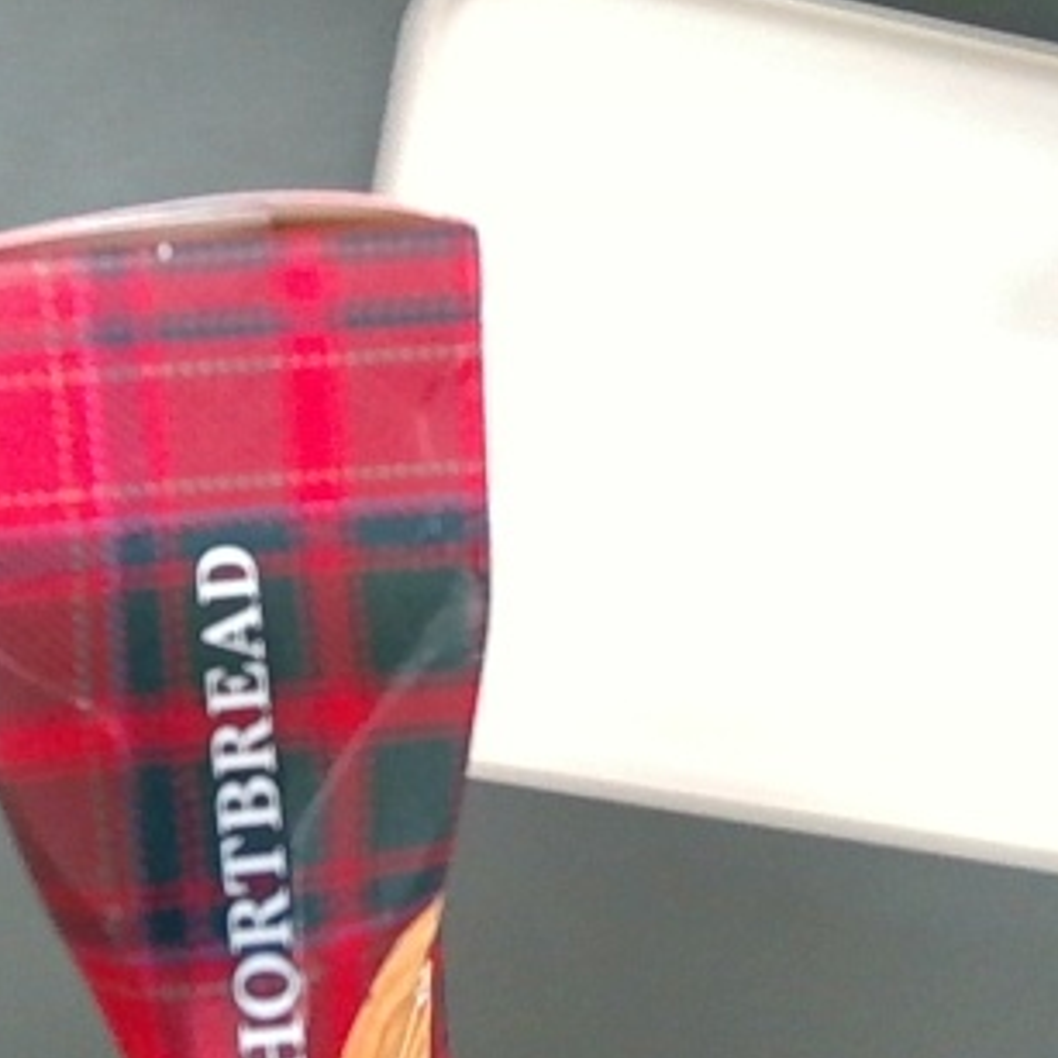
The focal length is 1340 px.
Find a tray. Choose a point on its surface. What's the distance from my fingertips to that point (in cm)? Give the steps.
Where the fingertips would meet: at (258, 1035), depth ≈ 16.3 cm
Tray: at (904, 504), depth ≈ 45.6 cm
Ahead = object depth − fingertip depth = 45.6 − 16.3 = 29.3 cm
Right of the fingertips ≈ 19.9 cm
Down from the fingertips ≈ -8.7 cm
Distance = √(ahead² + right² + down²) = √(29.3² + 19.9² + (-8.7)²) = 36.5 cm
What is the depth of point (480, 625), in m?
0.099
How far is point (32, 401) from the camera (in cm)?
8.9
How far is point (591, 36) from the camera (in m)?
0.423
